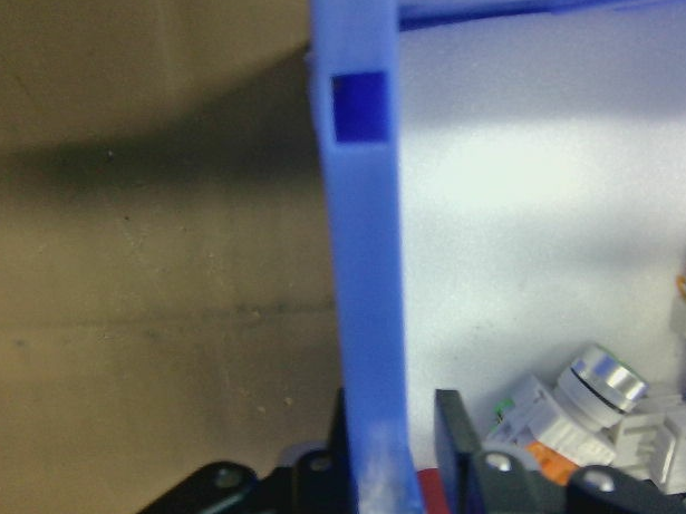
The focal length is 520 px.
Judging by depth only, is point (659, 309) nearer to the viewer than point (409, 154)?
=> No.
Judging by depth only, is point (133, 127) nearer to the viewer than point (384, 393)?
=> No.
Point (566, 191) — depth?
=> Around 22.9 cm.
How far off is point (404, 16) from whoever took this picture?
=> Around 19.9 cm.
